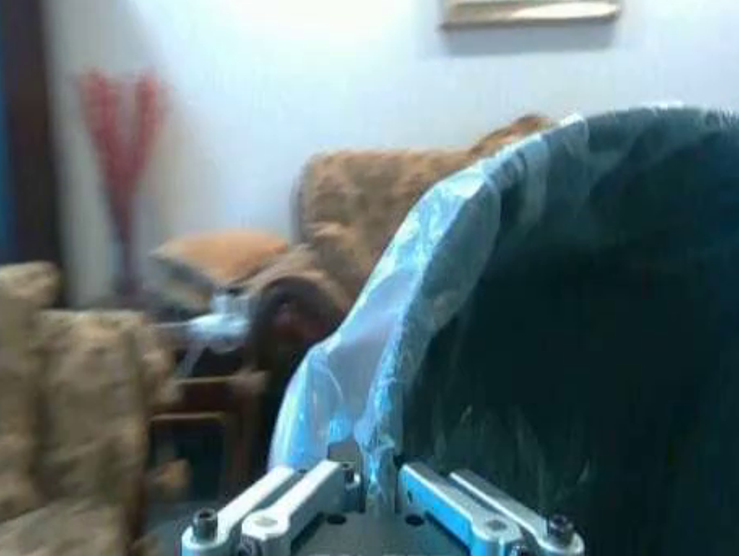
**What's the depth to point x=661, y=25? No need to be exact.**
8ft from the camera.

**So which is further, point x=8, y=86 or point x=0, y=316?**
Probably point x=8, y=86.

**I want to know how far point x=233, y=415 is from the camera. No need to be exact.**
Around 5ft.

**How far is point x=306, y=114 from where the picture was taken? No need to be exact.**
It's 8ft away.

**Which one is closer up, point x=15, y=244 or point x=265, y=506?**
Point x=265, y=506 is the nearer one.

